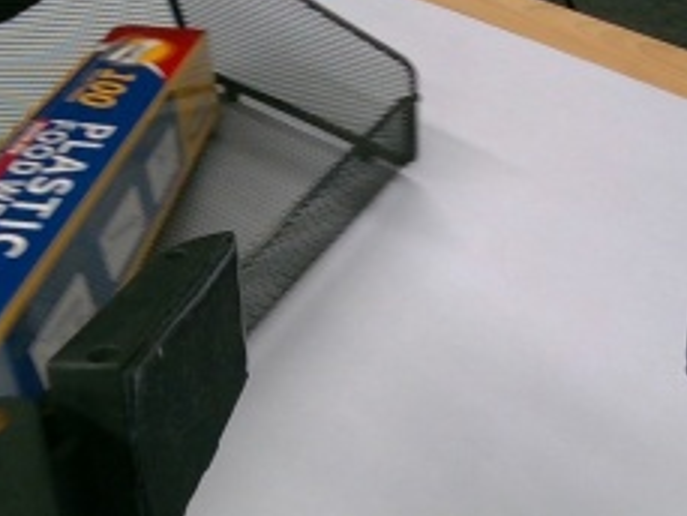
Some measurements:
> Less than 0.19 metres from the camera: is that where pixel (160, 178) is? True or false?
false
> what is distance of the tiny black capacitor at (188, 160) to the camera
I can't see the tiny black capacitor here.
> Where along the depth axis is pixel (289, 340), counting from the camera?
0.31 metres
